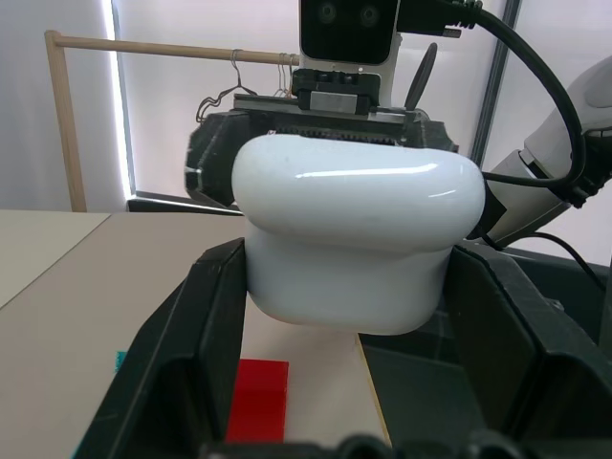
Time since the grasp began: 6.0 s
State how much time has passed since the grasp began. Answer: 6.0 s have passed since the grasp began.
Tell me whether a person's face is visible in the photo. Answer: No, there is no person's face in the photo.
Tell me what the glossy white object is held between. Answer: The glossy white object is between the two black gripper fingers.
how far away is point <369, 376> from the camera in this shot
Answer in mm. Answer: Point <369, 376> appears at a camera distance of 343 mm.
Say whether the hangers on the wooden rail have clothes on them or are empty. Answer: The hangers on the rail look empty.
